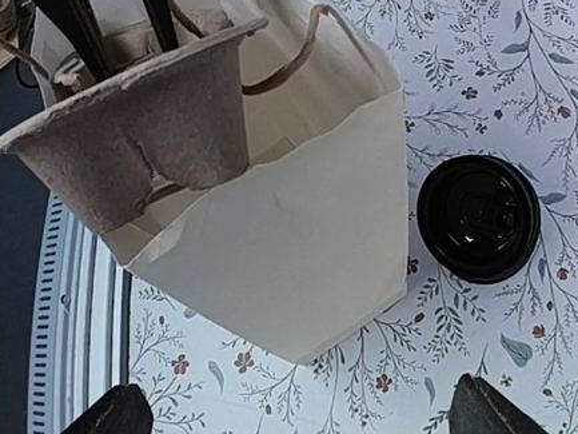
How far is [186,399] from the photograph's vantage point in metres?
0.39

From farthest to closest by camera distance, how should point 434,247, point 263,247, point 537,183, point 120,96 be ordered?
point 537,183 → point 434,247 → point 263,247 → point 120,96

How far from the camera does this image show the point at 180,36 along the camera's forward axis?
184mm

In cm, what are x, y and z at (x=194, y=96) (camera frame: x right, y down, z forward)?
(-2.6, -3.3, 12.2)

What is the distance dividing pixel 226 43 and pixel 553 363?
35.6 cm

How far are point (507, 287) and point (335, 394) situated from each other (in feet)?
0.56

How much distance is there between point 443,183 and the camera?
323 millimetres

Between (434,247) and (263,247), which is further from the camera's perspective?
(434,247)

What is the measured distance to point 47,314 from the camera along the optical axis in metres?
0.46

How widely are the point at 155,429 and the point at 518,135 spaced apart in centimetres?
44.9

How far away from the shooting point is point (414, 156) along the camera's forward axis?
431mm

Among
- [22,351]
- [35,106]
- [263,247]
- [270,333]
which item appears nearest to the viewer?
[263,247]

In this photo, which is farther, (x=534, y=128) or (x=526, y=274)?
(x=534, y=128)

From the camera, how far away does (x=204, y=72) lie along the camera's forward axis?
0.386 feet

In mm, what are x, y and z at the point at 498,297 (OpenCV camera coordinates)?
(178, 71, 358)

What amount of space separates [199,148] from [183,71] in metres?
0.03

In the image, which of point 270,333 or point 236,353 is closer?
point 270,333

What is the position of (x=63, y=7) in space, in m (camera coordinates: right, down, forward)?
(-0.092, -0.083, 0.154)

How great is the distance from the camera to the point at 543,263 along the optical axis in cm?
35.6

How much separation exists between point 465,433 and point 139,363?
38.5 cm

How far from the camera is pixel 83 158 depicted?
12.1 cm

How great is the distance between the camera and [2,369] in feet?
1.47

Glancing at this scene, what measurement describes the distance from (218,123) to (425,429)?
0.31 m
